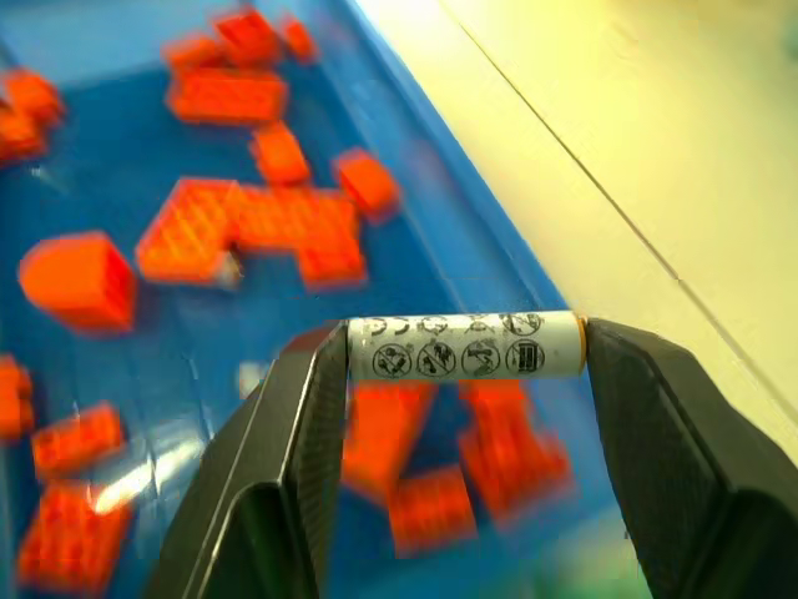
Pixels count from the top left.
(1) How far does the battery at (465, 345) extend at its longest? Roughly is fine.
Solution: 5 centimeters
